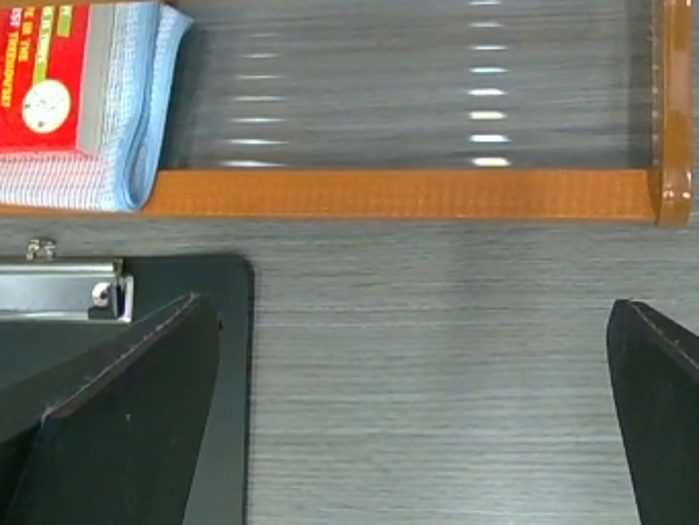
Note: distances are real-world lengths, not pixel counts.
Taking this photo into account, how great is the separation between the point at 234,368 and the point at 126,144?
10.6 cm

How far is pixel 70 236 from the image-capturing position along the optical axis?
1.276 feet

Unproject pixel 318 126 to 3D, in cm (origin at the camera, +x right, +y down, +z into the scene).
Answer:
(-1.3, -6.0, 35.5)

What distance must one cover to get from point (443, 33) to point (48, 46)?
0.561 feet

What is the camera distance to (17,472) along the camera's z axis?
0.271 ft

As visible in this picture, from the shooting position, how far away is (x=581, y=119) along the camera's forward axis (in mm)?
324

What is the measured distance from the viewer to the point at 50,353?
0.386m

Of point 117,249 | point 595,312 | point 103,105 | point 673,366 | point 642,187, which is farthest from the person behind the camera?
point 117,249

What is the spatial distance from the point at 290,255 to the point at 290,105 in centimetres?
6.7

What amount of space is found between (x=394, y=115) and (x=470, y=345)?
0.340 ft

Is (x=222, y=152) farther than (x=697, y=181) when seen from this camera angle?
Yes

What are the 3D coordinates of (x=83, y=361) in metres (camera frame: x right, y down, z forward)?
(-0.036, 0.013, 0.113)

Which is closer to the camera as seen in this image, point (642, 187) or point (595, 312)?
point (642, 187)

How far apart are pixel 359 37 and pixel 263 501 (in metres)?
0.205

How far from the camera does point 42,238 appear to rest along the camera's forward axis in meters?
0.392

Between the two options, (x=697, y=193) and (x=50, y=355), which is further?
(x=50, y=355)

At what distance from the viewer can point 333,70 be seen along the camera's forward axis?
0.356 m

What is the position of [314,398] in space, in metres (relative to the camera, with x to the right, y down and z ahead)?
(-0.014, 0.058, 0.350)

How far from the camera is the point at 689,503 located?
10.3cm

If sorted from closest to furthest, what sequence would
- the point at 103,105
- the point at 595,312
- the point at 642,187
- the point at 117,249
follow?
the point at 642,187 → the point at 595,312 → the point at 103,105 → the point at 117,249

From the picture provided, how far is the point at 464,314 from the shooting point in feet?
1.097

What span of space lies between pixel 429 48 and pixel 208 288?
0.473 feet

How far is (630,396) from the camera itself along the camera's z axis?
13.2 centimetres
